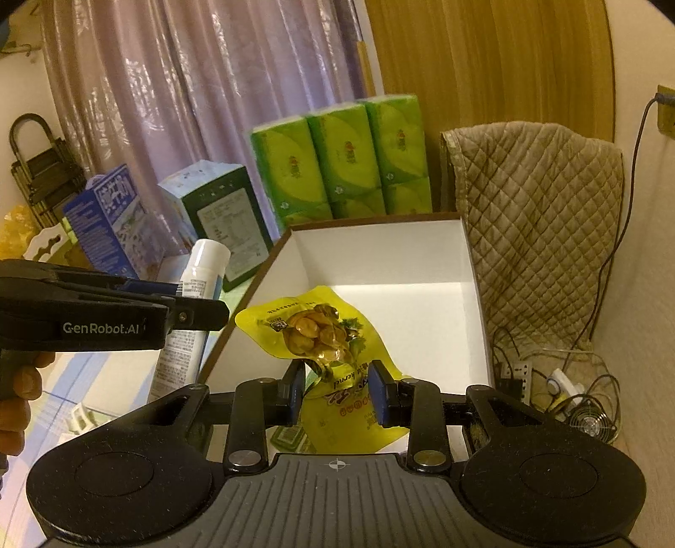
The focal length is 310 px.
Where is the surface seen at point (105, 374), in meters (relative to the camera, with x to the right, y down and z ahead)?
(-0.431, 0.154, 0.462)

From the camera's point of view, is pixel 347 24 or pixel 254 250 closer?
pixel 254 250

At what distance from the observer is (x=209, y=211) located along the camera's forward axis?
0.485 m

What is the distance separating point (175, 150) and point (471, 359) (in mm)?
1631

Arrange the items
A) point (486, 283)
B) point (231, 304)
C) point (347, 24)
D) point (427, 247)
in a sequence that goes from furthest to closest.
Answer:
1. point (347, 24)
2. point (486, 283)
3. point (231, 304)
4. point (427, 247)

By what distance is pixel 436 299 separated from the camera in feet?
1.442

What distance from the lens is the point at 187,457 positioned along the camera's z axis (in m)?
0.054

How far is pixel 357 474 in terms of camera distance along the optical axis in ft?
0.175

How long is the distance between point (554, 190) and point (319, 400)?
59.9cm

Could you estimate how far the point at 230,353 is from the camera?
307 mm

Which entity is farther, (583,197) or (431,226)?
(583,197)

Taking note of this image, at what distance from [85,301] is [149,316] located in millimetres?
29

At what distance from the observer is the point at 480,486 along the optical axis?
4.6cm

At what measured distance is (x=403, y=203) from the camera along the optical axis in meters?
0.482

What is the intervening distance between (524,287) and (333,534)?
0.694 m

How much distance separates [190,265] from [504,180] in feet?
1.725

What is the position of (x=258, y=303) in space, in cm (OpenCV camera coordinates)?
(-9.1, 1.4, 36.7)

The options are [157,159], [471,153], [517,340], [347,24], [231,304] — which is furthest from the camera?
[157,159]

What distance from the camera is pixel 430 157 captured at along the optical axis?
1.678ft

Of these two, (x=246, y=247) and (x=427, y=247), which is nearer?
(x=427, y=247)

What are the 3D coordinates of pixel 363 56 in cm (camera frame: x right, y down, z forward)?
(7.3, -63.6, 67.8)

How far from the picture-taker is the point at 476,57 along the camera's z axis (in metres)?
0.397

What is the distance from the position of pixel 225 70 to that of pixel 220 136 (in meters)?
0.335
